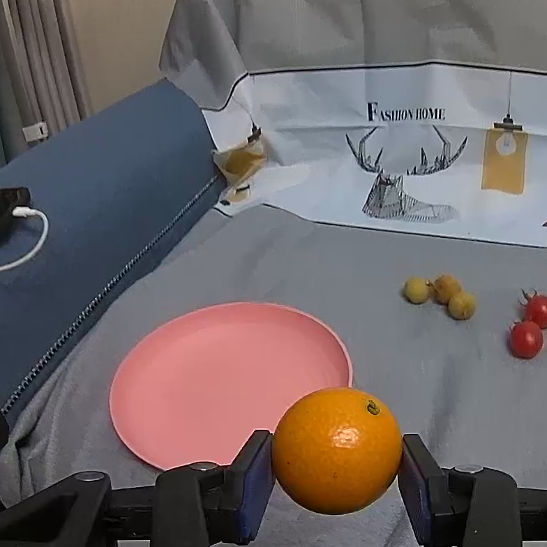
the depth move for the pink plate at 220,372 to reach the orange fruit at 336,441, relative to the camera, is closer
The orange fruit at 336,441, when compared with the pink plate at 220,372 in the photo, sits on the right.
